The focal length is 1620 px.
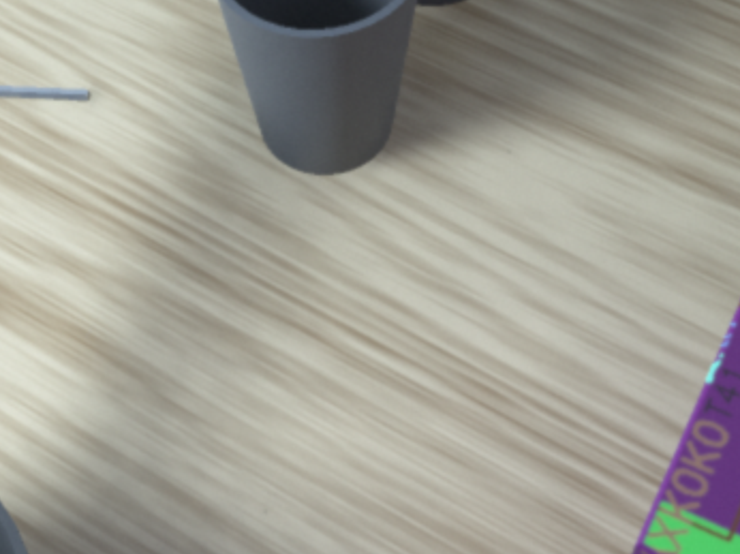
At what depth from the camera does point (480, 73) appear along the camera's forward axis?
63.6 centimetres

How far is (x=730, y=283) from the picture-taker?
0.588 m

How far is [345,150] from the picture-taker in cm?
59.7

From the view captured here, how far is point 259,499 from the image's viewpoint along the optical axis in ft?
1.797

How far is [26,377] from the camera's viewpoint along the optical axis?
1.874 feet
